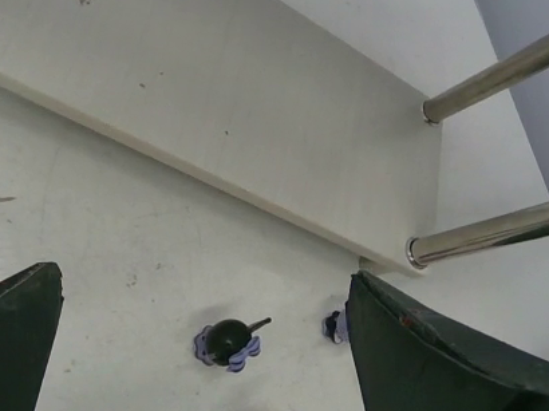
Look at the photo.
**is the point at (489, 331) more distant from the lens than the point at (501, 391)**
Yes

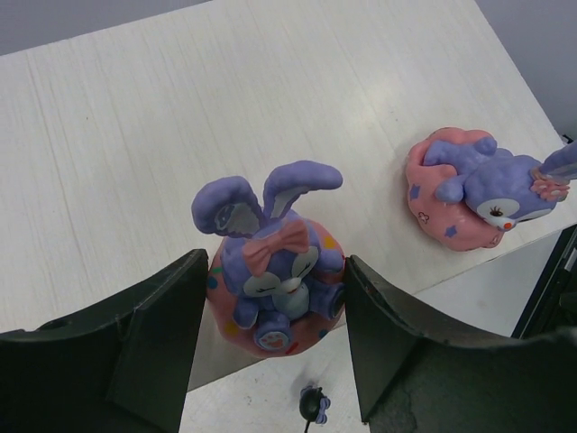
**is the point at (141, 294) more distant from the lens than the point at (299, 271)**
No

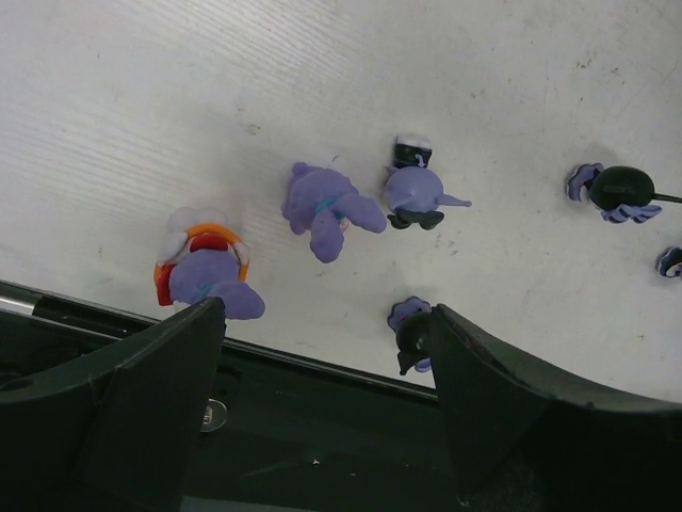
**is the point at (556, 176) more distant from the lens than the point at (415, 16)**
Yes

